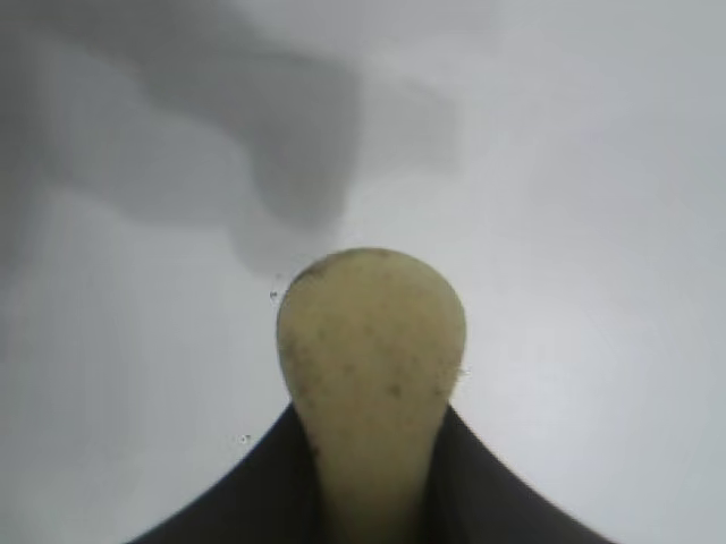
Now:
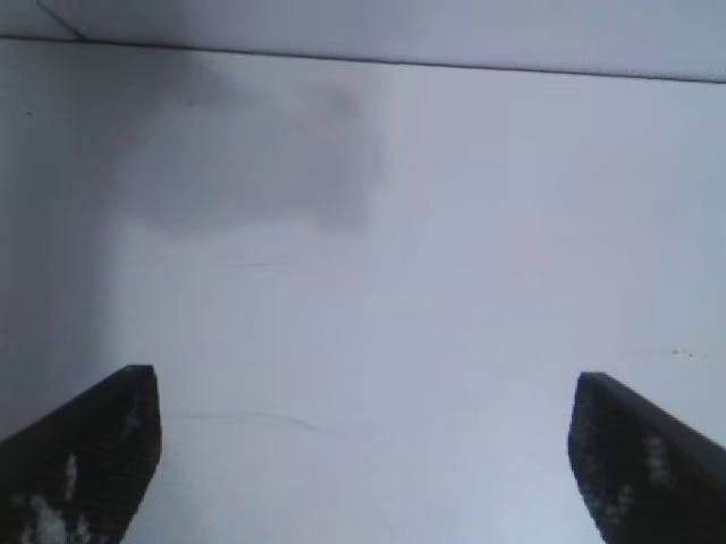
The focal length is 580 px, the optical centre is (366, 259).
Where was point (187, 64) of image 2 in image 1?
out of view
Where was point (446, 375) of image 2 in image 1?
[596, 48]
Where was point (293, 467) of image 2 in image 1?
[378, 148]
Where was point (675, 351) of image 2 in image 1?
out of view
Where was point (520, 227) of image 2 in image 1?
out of view
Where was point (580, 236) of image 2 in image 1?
out of view
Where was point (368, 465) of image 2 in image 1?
[474, 156]
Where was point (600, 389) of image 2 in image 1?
on the gripper
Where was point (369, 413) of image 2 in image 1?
[486, 88]
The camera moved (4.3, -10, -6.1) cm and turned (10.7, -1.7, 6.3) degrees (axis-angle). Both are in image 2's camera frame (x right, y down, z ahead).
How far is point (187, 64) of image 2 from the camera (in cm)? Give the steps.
Match in image 1: out of view, so can't triangulate
Depth ~ 28.5 cm
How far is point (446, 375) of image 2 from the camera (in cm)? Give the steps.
Match in image 1: (596, 48)
Lens distortion: small
With the camera's turn undone = (596, 48) rotated by (-10.7, 1.7, -6.3) degrees = (586, 139)
Disparity in y = 139 - 375 = -236 px
Pixels from centre = 139 - 259 = -120 px
Depth = (focal length * move down - pixels from centre * move ahead) / disparity = (580 * (-10) - (-120) * (-6.1)) / (-236) = (-5800 - 732) / (-236) = -6532 / (-236) = 27.7 cm
